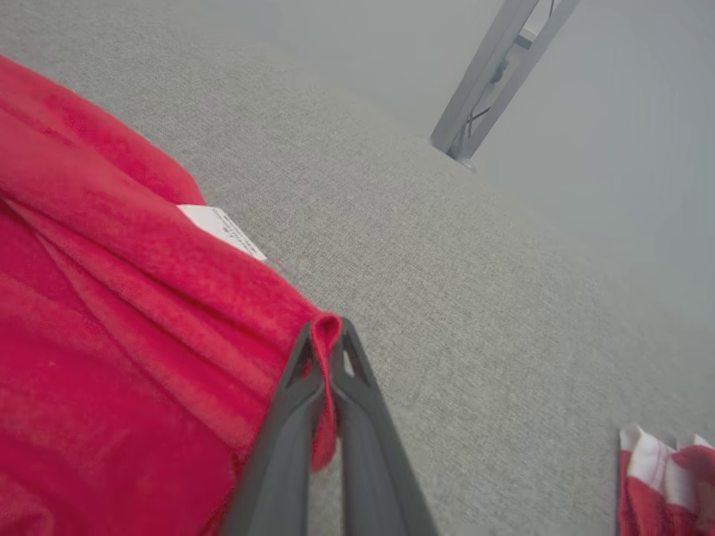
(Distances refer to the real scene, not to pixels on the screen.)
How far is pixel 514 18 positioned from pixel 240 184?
466 mm

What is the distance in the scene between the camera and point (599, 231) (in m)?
0.555

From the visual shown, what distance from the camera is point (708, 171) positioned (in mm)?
463

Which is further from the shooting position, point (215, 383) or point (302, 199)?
point (302, 199)

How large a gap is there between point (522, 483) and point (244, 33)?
0.362 metres

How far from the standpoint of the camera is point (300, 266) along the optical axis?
158 mm

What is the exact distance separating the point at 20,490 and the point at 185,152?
0.151 m

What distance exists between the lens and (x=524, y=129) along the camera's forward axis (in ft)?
1.767

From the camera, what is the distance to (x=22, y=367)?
90 mm

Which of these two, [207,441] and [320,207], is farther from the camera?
[320,207]

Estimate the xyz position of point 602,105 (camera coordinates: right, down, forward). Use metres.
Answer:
(0.295, -0.196, 0.483)

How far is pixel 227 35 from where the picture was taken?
29.4 centimetres

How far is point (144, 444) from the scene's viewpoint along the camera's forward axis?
0.298 ft

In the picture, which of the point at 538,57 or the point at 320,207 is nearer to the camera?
the point at 320,207

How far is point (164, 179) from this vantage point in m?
0.135

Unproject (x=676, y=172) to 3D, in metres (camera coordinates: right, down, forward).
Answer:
(0.384, -0.115, 0.480)

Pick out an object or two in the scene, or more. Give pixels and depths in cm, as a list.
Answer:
- metal frame leg [500, 66]: 51.3 cm

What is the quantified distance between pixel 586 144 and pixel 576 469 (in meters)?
0.479
